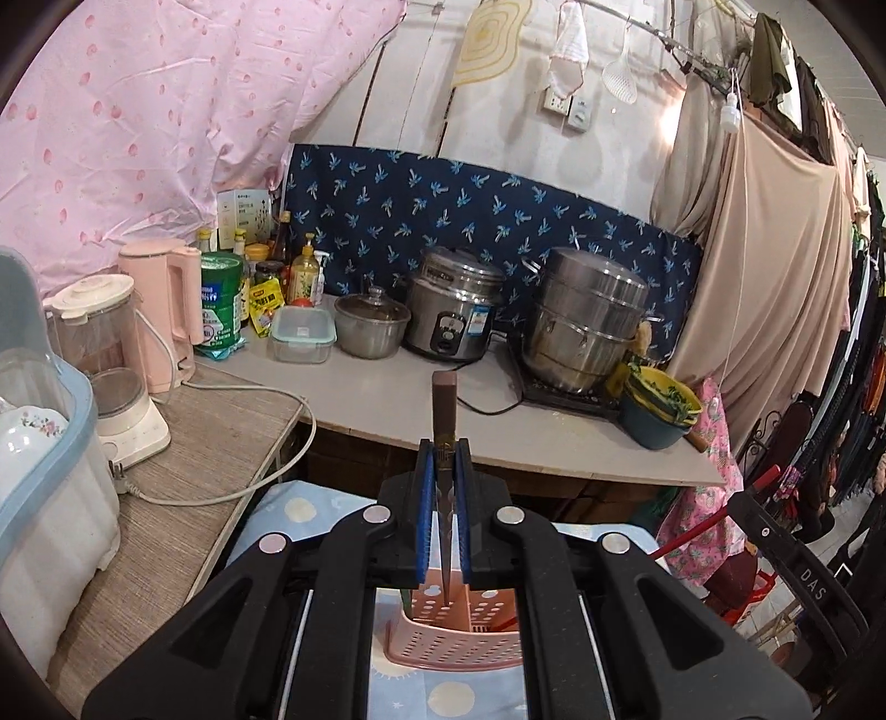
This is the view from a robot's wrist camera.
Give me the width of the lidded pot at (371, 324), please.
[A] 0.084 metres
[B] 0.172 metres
B
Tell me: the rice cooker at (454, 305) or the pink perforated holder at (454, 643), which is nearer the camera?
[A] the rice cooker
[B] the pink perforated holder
B
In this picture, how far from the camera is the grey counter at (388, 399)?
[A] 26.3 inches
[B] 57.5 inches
A
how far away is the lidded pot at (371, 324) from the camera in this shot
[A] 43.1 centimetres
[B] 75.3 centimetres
B
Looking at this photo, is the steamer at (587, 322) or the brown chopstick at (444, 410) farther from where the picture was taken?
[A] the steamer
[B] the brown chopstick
A
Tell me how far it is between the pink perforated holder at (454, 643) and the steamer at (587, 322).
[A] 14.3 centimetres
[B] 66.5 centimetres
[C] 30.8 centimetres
B
